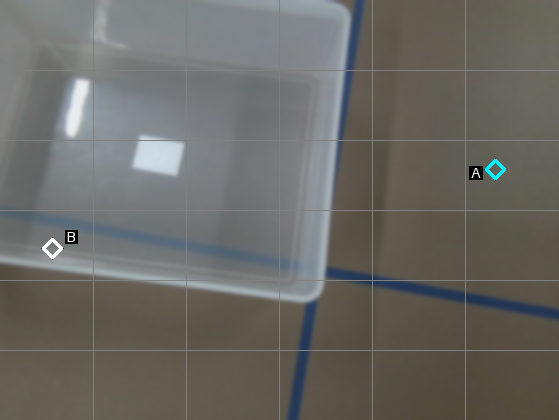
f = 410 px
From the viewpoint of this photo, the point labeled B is 38.0 cm away.
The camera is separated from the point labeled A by 41.6 cm.
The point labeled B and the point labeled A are 44.1 cm apart.
